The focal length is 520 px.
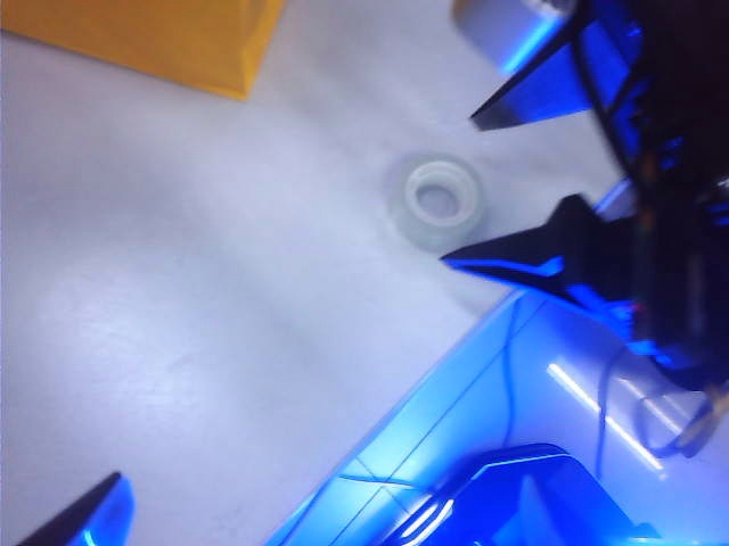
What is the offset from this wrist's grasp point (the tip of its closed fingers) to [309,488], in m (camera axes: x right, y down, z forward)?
(-0.018, 0.054, 0.126)

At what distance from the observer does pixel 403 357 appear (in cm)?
24.6

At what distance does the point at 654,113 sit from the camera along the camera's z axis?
0.534 ft

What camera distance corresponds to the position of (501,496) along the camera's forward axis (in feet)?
0.759

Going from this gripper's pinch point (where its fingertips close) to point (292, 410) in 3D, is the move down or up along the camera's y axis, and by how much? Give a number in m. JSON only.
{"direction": "down", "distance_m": 0.023}

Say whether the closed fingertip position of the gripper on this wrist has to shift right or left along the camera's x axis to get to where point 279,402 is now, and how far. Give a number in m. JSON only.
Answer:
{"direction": "left", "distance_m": 0.033}

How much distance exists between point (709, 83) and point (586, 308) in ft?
0.262

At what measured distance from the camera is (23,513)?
0.203 meters

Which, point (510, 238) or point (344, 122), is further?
point (344, 122)

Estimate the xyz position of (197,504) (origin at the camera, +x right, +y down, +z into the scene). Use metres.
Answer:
(-0.072, 0.094, 0.213)

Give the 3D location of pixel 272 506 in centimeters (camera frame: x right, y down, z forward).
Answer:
(-4.2, 9.7, 21.7)

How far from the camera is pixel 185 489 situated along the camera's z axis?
0.703ft

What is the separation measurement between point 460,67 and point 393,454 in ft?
0.723

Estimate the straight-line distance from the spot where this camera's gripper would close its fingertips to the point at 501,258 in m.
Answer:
0.123

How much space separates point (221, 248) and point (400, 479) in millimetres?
135

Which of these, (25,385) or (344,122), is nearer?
(25,385)

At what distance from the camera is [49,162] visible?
0.252 m

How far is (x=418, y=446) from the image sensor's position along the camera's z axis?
0.233m

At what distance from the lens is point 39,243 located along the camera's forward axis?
0.782 feet

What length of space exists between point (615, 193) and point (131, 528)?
287 mm

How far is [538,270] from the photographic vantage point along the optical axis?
184mm

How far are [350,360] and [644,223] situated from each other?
0.138 meters

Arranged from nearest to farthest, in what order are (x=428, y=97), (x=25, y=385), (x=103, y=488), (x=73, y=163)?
(x=103, y=488) → (x=25, y=385) → (x=73, y=163) → (x=428, y=97)

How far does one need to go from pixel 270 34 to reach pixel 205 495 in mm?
239

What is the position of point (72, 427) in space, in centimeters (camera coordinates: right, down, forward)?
(-12.5, 6.4, 21.6)

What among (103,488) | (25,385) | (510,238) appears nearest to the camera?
(103,488)
